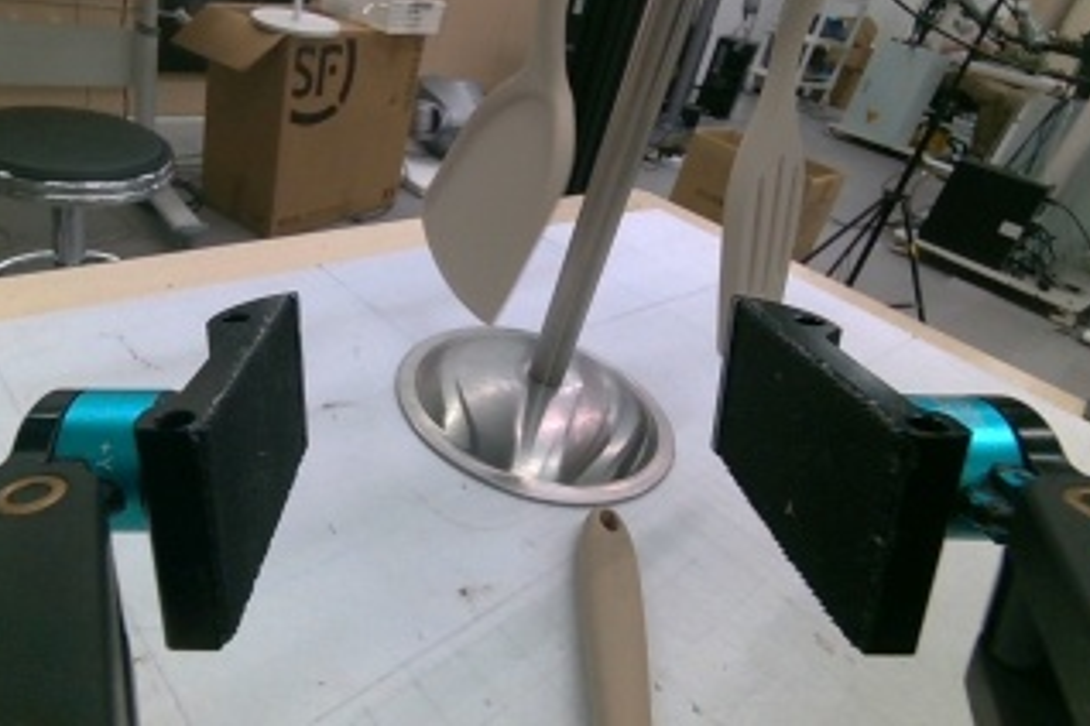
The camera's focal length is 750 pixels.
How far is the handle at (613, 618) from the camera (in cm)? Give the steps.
True span ~ 2.2 cm
Opposite edges: (582, 621), (643, 616)
Span in the image = sqrt((643 - 582)**2 + (621 - 616)**2) = 61 px
Distance = focal length * true span / span in the image = 750 * 2.2 / 61 = 27.0 cm
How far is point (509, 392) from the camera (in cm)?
39.1
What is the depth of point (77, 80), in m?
1.823
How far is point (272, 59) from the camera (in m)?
1.712
